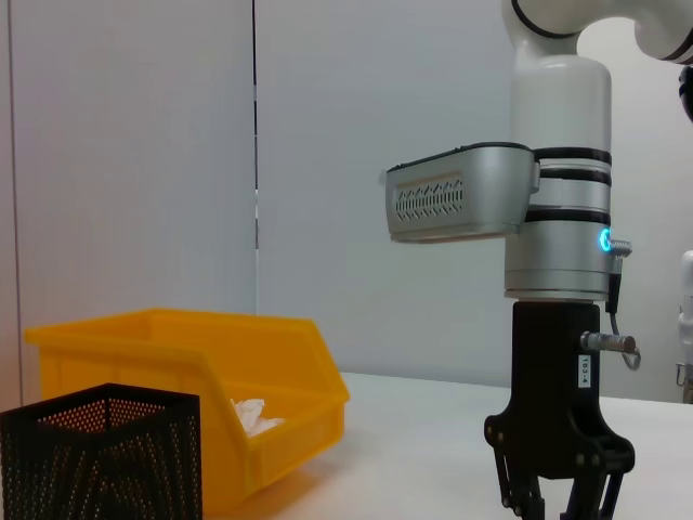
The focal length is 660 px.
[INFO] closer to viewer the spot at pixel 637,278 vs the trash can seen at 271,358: The trash can seen at 271,358.
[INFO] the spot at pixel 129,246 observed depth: 696 millimeters.
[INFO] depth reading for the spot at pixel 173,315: 607 millimeters.
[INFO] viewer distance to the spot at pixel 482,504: 477 millimeters.
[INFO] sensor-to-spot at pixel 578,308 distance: 364 millimeters.
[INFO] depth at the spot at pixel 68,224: 620 millimeters.
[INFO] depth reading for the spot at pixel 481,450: 588 millimeters.
